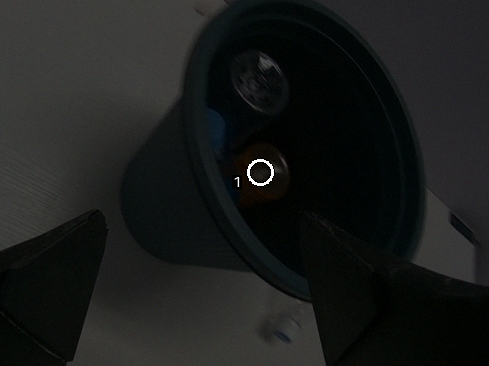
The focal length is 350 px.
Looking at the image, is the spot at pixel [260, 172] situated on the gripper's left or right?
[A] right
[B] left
A
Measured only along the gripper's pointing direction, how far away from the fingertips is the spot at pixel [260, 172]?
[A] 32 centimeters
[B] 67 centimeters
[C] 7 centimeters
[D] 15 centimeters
D
